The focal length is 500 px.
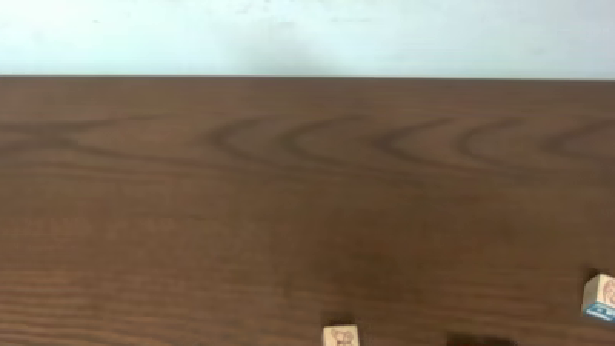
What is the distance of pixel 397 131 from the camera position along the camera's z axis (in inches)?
23.88

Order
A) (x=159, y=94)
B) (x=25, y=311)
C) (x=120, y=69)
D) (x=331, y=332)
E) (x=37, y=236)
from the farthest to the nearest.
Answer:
(x=120, y=69) → (x=159, y=94) → (x=37, y=236) → (x=25, y=311) → (x=331, y=332)

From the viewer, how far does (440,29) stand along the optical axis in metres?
0.631

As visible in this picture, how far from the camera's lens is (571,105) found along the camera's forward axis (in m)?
0.638

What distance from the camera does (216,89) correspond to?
2.081 feet

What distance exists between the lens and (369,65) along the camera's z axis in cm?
67.3

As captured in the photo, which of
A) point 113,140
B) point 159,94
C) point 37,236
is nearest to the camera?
point 37,236

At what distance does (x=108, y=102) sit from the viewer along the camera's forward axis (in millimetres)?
618

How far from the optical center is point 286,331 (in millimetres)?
470

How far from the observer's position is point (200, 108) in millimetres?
618

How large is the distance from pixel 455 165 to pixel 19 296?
1.600ft

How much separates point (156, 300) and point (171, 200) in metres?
0.115

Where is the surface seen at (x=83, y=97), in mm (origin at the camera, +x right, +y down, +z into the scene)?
(-284, -95, 622)

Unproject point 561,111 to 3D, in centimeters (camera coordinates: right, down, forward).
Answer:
(31.0, -7.4, 63.1)

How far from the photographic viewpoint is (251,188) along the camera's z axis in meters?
0.556

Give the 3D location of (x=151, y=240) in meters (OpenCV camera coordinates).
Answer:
(-0.166, 0.072, 0.517)

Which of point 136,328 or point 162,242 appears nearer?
point 136,328

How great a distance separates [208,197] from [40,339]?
0.217 metres

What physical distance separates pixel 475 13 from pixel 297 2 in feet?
0.695

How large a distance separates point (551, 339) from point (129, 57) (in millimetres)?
595

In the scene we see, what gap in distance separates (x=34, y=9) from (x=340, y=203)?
1.472 feet

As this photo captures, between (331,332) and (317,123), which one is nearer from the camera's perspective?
(331,332)
